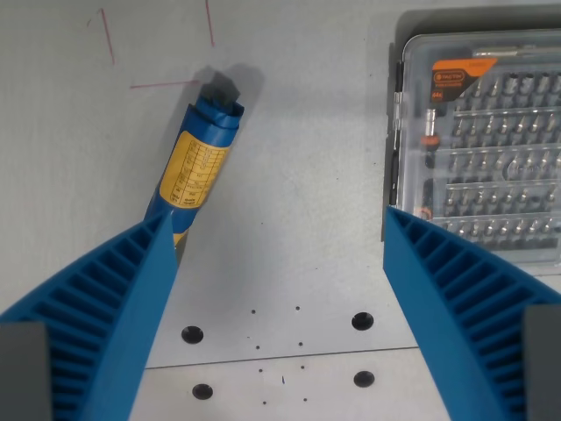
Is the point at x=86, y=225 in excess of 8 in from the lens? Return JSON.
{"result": true}

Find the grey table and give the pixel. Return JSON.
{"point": [298, 158]}

